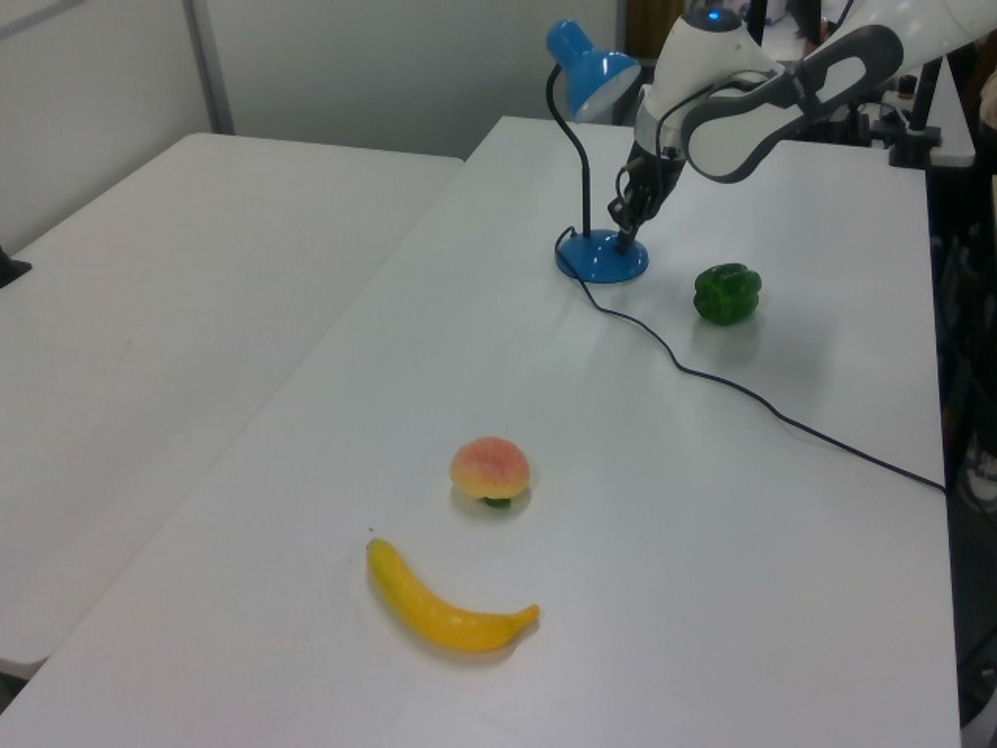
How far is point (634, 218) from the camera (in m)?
1.328
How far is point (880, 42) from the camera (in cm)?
94.6
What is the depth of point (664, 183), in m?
1.257
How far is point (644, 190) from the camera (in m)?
1.283
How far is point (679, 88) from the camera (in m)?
1.140
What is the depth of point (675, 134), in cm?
118.8
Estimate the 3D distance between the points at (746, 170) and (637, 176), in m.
0.206
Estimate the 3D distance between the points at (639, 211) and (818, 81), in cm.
36.3
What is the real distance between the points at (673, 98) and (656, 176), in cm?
11.9
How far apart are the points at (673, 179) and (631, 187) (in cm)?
5.6
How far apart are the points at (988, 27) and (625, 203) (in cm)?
48.0
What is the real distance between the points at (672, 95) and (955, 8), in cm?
32.9
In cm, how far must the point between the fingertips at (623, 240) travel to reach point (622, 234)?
2.4
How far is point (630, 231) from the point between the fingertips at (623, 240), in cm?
2.9
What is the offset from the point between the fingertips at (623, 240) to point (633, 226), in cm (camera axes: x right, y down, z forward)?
0.7, -1.3, -4.6
